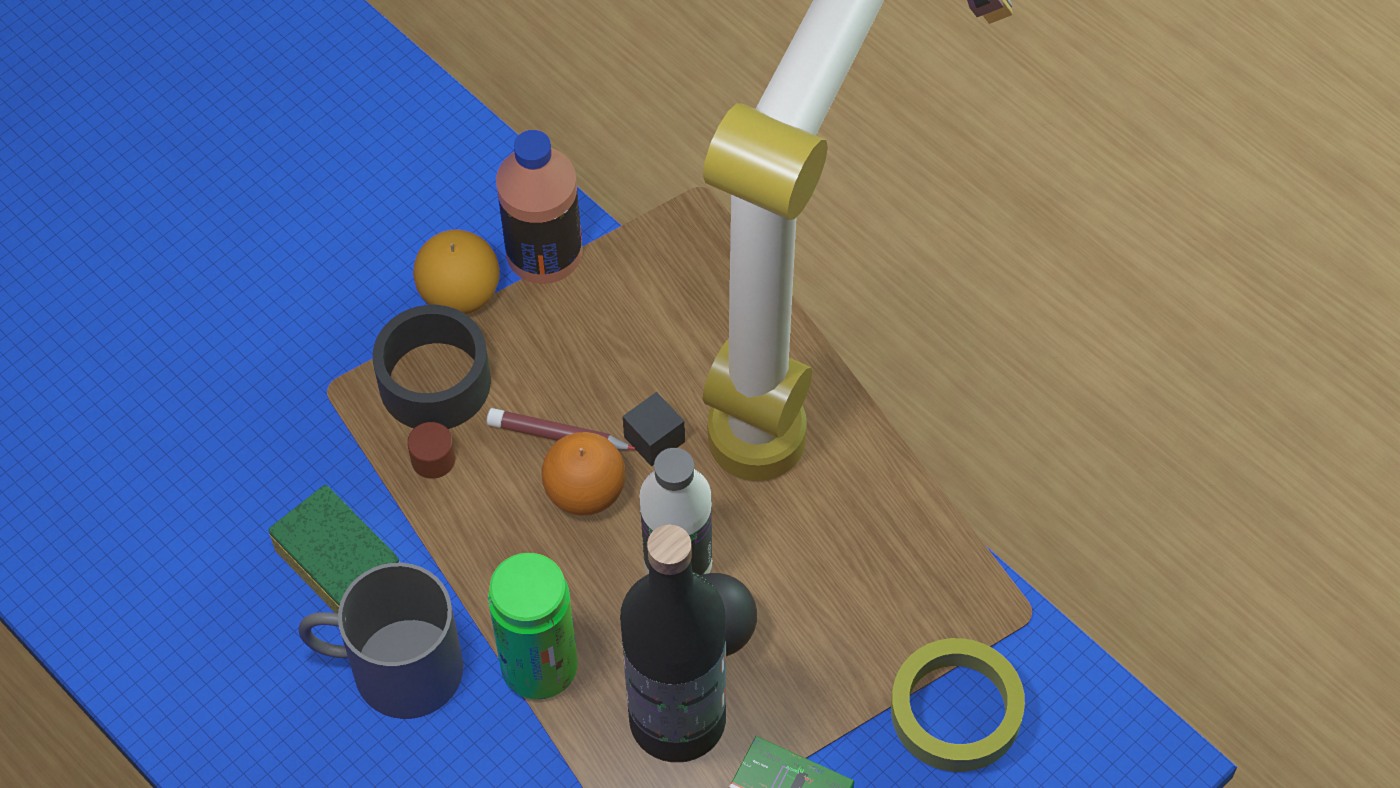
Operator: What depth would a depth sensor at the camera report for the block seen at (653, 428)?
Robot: 2.21 m from the camera.
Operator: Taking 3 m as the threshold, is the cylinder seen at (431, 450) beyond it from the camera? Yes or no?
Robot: No.
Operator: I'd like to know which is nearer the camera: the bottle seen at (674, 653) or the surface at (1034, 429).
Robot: The bottle seen at (674, 653), I think.
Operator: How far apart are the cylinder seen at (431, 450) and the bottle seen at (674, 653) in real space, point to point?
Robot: 0.36 m or so.
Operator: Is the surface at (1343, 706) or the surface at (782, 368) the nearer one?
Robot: The surface at (782, 368) is nearer.
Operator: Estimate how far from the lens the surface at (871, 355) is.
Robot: It's about 3.36 m away.
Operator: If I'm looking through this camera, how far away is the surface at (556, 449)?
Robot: That's 2.18 m.
